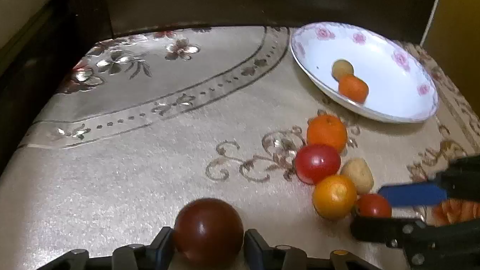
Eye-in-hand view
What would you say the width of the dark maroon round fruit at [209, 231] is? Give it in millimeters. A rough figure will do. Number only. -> 37
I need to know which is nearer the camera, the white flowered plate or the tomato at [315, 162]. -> tomato
